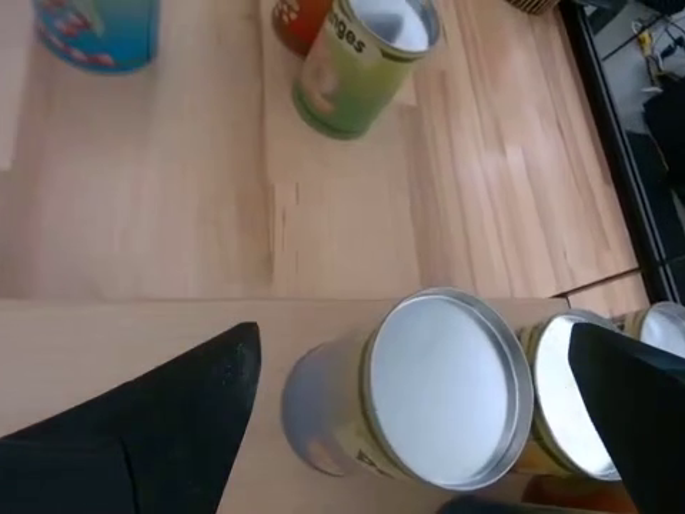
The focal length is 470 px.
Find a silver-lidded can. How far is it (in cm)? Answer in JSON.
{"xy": [408, 399], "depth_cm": 15.2}
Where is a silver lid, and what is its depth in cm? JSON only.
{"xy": [450, 377], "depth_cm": 16.3}
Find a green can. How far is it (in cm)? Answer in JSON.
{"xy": [380, 33], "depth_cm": 27.0}
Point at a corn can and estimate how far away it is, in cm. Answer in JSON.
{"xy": [99, 33], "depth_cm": 25.6}
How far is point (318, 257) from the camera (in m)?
0.312
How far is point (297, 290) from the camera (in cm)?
29.7
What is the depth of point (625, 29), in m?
2.712
